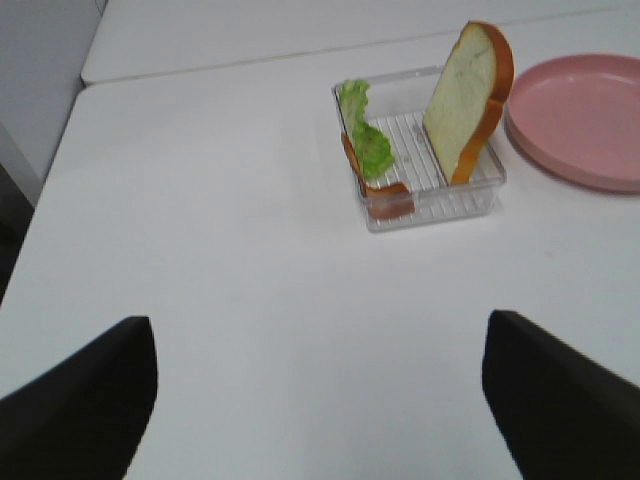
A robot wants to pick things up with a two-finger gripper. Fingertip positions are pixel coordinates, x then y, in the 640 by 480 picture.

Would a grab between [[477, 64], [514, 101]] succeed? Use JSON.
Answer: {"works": false, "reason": "finger_hits_object"}

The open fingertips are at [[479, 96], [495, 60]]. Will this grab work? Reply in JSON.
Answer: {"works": false, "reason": "finger_hits_object"}

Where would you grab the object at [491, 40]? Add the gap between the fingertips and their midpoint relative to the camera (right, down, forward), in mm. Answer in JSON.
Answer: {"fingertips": [[433, 73], [514, 57]], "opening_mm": 78, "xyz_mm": [145, -142, 462]}

